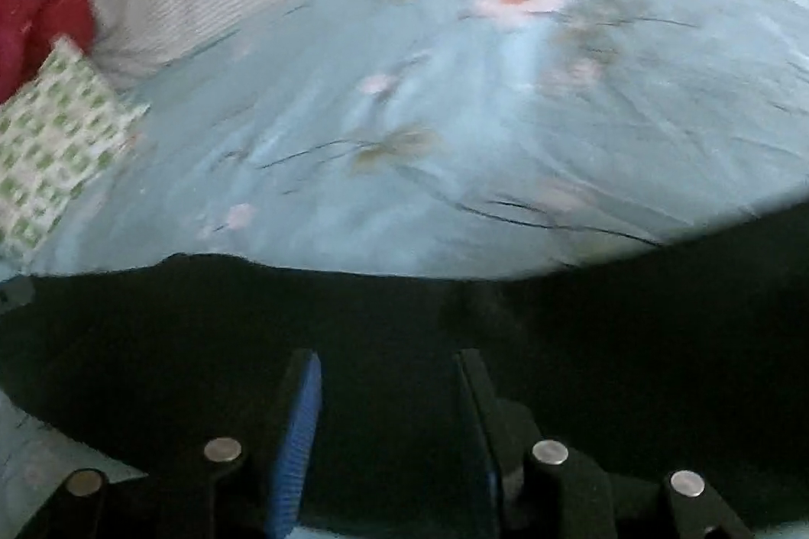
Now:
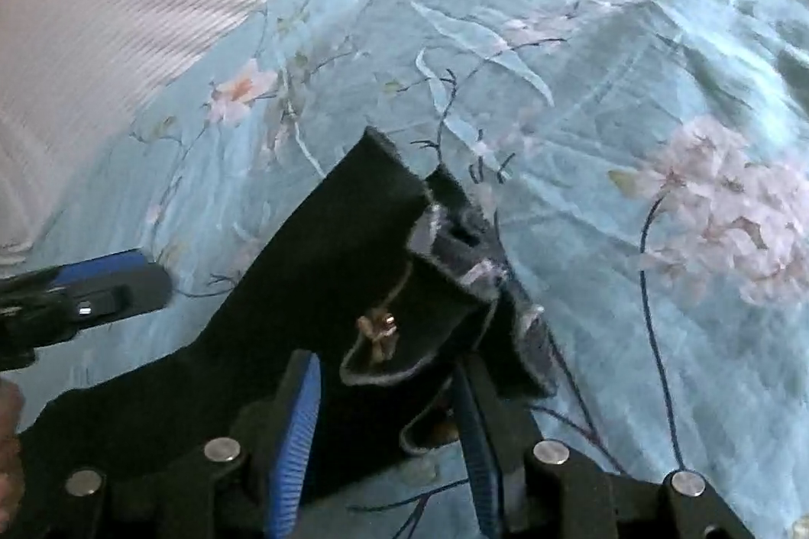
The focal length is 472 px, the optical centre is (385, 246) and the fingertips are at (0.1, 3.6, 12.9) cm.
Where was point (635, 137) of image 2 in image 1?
out of view
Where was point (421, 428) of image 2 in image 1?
out of view
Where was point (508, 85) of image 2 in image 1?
out of view
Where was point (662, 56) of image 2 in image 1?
out of view
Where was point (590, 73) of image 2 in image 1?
out of view
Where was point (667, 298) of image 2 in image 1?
out of view
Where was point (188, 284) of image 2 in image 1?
[452, 189]
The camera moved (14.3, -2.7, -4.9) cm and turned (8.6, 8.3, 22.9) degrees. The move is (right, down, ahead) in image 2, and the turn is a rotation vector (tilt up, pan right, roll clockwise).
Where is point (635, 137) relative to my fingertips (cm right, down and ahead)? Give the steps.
Same point in image 1: out of view, so can't triangulate
Depth ≈ 14.5 cm
Right of the camera ≈ 8.8 cm
Down from the camera ≈ -3.8 cm
Offset = (right, down, depth) - fingertips = (8.8, -3.8, 14.5) - (0.1, 3.6, 12.9) = (8.7, -7.4, 1.6) cm
Would the fingertips close on that exact spot? no
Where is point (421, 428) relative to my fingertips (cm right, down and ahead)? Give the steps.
Same point in image 1: out of view, so can't triangulate
Depth ≈ 12.9 cm
Right of the camera ≈ 1.0 cm
Down from the camera ≈ 5.3 cm
Offset = (right, down, depth) - fingertips = (1.0, 5.3, 12.9) - (0.1, 3.6, 12.9) = (0.9, 1.7, 0.0) cm
Would the fingertips close on that exact spot? maybe
